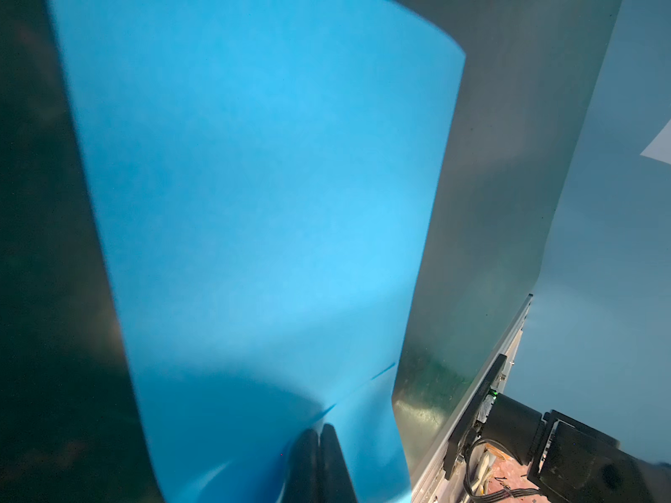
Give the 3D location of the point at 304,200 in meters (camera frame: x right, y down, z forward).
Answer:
(-0.007, -0.010, 0.060)

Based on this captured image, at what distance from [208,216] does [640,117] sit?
628mm

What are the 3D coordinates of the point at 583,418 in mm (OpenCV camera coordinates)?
(517, 327, 606)

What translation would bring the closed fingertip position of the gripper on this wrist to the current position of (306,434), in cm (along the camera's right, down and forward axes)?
(-0.2, -0.4, -0.8)

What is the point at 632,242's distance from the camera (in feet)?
1.592

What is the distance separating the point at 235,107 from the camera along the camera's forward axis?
0.152ft

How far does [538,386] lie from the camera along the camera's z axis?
63.6 centimetres

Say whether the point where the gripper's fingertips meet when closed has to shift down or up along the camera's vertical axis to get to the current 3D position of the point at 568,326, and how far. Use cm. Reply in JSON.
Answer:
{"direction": "down", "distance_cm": 8.1}

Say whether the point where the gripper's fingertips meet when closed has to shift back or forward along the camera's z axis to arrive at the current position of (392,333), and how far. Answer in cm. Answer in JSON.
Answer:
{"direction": "forward", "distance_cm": 2.5}

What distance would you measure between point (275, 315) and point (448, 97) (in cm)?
8.0

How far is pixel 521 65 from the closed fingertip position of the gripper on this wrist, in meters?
0.180

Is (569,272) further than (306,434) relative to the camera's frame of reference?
Yes

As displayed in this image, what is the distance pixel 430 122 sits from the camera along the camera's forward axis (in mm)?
86

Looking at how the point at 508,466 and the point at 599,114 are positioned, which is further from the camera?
the point at 599,114

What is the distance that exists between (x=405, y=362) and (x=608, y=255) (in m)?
0.560

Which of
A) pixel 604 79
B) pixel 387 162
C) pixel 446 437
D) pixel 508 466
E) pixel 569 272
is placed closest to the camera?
pixel 387 162

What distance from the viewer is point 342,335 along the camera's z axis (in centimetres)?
8.8

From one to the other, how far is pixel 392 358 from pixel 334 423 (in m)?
0.038

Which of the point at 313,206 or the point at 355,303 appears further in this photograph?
the point at 355,303

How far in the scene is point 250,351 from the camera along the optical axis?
0.063 meters

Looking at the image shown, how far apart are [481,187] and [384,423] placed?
0.394 feet

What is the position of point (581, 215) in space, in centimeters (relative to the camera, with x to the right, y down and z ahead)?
(41.1, -5.5, 50.4)

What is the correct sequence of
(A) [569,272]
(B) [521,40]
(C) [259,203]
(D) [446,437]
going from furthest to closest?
1. (A) [569,272]
2. (D) [446,437]
3. (B) [521,40]
4. (C) [259,203]

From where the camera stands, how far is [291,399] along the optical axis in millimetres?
78

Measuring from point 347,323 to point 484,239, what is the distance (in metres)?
0.146

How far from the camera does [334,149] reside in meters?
0.062

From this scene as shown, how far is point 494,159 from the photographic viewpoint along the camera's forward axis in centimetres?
15.6
